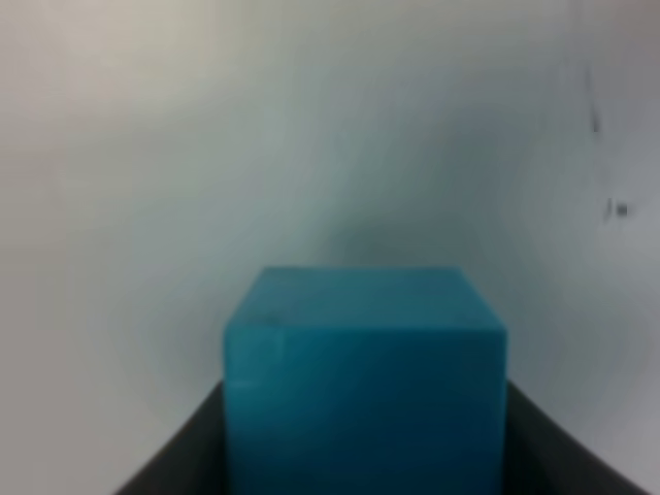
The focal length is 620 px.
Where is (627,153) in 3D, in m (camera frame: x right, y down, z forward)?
(0.091, -0.030, 0.191)

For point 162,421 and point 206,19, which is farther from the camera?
point 162,421

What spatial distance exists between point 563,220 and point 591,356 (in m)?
0.05

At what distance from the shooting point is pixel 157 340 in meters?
0.19

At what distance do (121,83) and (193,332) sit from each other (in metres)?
0.07

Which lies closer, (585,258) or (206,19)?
(206,19)

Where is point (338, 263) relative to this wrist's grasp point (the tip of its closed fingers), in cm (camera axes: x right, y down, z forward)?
(-0.1, -2.7, 7.0)

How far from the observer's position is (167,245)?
0.18m

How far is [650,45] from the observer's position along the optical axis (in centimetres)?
18.2

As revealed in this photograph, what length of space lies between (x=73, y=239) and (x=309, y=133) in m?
0.07

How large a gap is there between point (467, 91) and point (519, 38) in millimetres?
20

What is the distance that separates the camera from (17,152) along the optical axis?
168 millimetres

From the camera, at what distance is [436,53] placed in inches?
6.88

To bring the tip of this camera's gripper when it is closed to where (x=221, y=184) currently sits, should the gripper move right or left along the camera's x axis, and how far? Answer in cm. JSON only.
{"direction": "left", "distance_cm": 3.5}

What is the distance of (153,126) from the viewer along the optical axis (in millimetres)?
171

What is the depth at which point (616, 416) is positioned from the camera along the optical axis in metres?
0.10

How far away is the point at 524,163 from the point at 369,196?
0.157 ft

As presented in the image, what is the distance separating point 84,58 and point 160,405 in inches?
4.11

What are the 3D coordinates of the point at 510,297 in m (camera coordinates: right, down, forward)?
(0.059, 0.015, 0.201)

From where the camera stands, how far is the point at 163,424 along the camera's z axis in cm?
19.8

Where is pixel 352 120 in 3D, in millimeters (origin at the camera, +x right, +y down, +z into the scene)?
(7, -37, 177)

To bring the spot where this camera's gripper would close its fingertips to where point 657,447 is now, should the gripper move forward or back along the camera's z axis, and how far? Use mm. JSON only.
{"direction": "back", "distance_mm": 28}

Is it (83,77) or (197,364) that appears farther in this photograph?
(197,364)

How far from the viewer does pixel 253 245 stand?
184 mm

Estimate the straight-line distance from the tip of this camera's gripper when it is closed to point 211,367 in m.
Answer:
0.09
